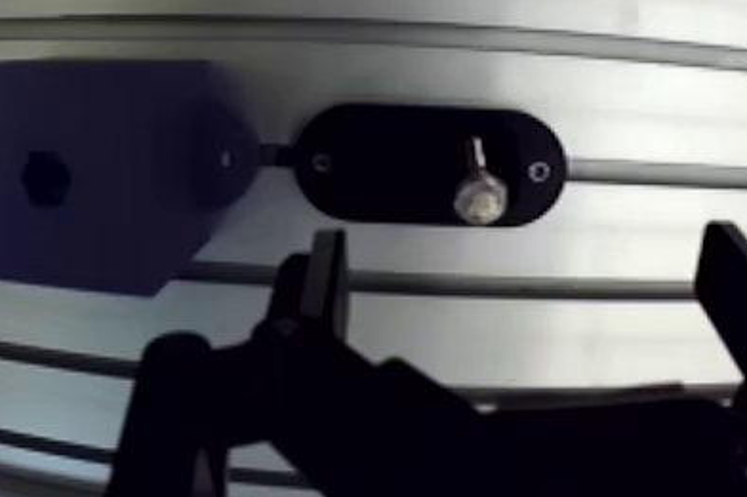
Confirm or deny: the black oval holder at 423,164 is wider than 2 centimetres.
Yes.
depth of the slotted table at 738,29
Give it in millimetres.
277 millimetres.
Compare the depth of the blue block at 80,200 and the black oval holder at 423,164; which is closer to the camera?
The blue block.
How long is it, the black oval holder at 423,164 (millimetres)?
109 millimetres.
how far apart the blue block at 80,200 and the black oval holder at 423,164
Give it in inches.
4.9 inches.
